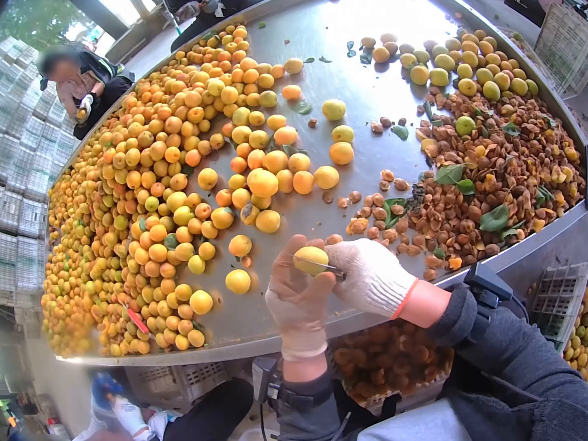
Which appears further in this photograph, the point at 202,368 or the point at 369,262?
the point at 202,368

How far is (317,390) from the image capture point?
0.26m

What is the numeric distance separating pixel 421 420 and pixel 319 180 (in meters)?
0.42

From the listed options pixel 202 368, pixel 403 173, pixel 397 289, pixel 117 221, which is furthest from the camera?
pixel 202 368

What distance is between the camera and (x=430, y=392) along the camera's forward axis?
1.363 feet

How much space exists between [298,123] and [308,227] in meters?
0.24

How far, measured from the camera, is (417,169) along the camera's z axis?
424 millimetres

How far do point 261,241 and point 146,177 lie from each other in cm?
37.6

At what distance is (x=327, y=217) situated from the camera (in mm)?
457

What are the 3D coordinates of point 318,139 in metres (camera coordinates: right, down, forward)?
(0.049, -0.174, 0.512)

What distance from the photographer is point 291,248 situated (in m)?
0.28

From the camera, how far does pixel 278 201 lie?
0.51 m

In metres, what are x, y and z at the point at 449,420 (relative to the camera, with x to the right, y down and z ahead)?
(0.185, 0.247, 0.184)

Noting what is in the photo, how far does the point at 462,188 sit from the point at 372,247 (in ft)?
0.76

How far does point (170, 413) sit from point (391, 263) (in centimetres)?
96.7

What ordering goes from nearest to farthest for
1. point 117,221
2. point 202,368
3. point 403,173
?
point 403,173 → point 117,221 → point 202,368

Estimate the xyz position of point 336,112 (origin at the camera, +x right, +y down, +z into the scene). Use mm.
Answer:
(81, -217, 461)

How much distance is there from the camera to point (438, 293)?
244 millimetres

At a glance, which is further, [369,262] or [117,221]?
[117,221]

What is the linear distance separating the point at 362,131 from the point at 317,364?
0.43 m

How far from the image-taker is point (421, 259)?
38.4 cm

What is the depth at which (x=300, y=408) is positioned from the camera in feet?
0.84
